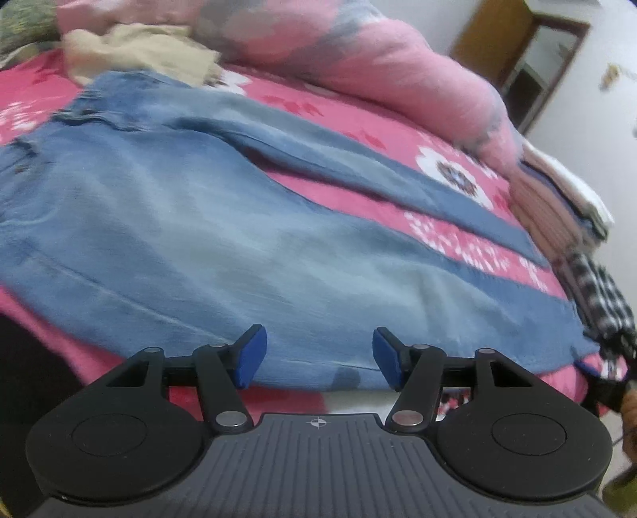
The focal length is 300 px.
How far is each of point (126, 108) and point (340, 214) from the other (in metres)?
0.283

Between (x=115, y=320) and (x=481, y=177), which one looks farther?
(x=481, y=177)

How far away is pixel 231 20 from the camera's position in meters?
0.440

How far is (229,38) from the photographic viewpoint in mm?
485

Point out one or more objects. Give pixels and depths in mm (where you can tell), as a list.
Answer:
- pink flowered bed cover (358, 116): 633 mm
- beige garment (131, 44): 312 mm
- bunched pink quilt (358, 52): 557 mm
- black-and-white checked garment (605, 299)

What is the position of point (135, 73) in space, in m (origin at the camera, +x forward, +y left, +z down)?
(0.302, 0.265, -0.270)

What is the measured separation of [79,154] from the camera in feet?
0.578

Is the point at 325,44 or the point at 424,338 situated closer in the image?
the point at 424,338

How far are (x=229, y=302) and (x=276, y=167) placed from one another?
0.624 ft

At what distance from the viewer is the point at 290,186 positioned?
299 mm

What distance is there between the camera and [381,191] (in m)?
0.362

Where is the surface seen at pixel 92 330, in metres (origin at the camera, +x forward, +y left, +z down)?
(0.124, 0.124, 0.037)

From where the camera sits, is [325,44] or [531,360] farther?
[325,44]

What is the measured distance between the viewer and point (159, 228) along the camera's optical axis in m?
0.170

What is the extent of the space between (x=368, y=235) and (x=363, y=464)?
0.754ft

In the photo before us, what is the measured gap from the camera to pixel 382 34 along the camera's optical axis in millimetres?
536

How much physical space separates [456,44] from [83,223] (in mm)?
2646

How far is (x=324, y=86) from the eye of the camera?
67.5 centimetres
